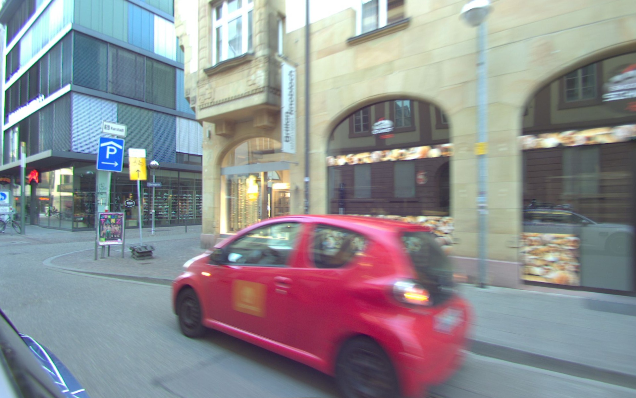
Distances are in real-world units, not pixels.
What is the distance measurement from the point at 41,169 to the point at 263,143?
775 inches

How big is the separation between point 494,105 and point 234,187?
25.5 ft

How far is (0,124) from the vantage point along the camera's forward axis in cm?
2908

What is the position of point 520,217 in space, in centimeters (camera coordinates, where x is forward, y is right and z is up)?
(559, 351, -31)

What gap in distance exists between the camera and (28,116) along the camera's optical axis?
22.8m

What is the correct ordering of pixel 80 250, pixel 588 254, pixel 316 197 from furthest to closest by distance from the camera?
pixel 80 250 > pixel 316 197 > pixel 588 254

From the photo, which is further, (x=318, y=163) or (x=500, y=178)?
(x=318, y=163)

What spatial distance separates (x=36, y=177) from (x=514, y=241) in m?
27.1

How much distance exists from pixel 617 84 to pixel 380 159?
395 centimetres

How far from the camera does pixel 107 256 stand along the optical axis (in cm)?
942

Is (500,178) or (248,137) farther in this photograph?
(248,137)

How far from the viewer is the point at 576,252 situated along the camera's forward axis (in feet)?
17.1

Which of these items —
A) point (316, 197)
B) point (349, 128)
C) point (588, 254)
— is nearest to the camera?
point (588, 254)

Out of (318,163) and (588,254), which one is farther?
(318,163)

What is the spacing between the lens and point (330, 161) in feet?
26.6

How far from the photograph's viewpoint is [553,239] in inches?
213

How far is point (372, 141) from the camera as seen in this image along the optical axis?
37.0 ft

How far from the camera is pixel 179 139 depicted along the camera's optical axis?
75.1 feet

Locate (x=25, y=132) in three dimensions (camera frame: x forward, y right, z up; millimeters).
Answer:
(23555, -20527, 4555)

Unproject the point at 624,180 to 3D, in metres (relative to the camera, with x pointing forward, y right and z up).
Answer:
(13.36, 12.59, 0.67)

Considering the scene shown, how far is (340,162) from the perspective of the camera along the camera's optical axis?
7906 millimetres

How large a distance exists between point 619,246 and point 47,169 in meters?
28.6

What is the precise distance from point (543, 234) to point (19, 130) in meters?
32.8
